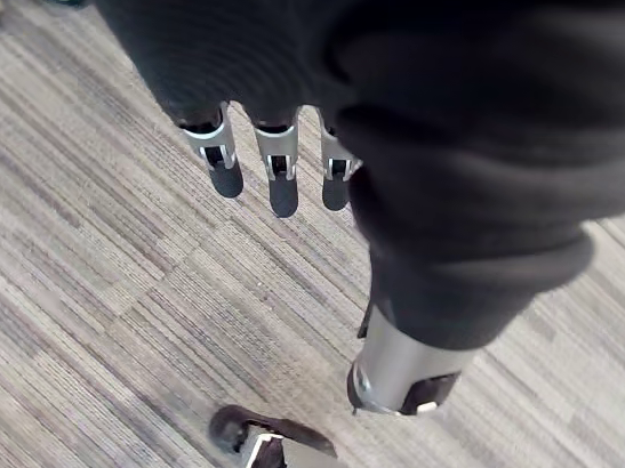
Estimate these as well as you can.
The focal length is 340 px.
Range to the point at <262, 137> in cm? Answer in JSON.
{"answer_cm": 14.6}

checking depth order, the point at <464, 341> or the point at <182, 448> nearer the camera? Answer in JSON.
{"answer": "point at <464, 341>"}

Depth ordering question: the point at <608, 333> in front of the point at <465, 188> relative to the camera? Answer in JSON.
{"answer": false}

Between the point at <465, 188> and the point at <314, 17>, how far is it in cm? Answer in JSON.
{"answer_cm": 3.7}

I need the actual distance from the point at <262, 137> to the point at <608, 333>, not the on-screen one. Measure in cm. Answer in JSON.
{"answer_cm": 85.9}

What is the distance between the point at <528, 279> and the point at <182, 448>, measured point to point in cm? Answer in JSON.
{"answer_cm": 57.8}

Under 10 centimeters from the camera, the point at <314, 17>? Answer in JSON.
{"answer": true}

